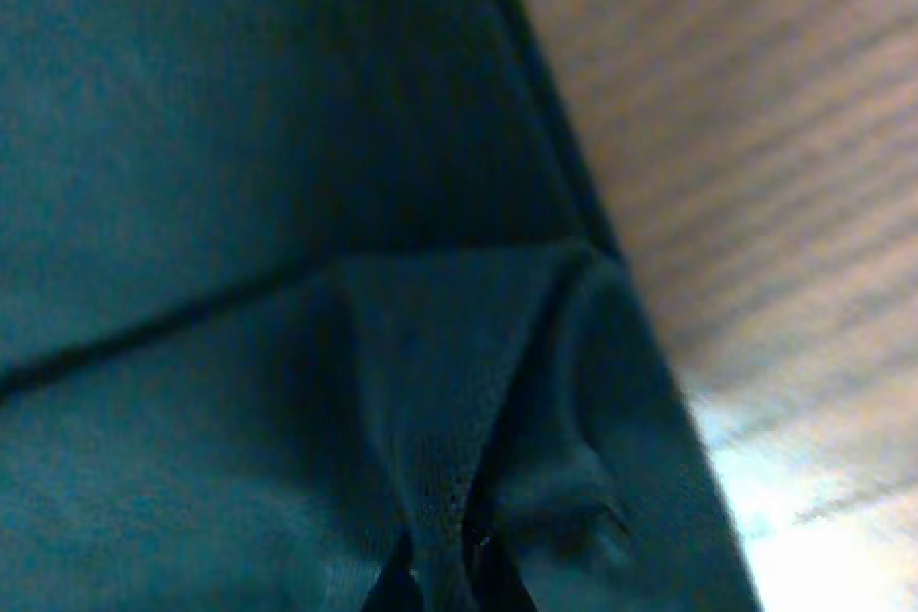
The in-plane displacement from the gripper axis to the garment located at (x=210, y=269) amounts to 0.037 meters to the left and 0.038 meters up.
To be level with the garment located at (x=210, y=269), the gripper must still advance 0.026 meters.
